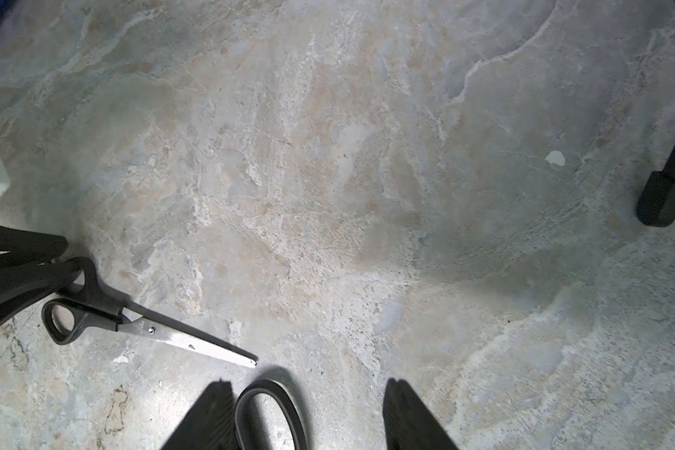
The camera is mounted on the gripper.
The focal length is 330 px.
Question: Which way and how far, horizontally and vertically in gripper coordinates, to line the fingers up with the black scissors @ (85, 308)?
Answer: Left by 14.3cm, down by 6.0cm

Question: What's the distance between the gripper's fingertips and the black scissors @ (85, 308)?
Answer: Roughly 18.5cm

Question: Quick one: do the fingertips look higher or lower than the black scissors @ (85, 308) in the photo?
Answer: Lower

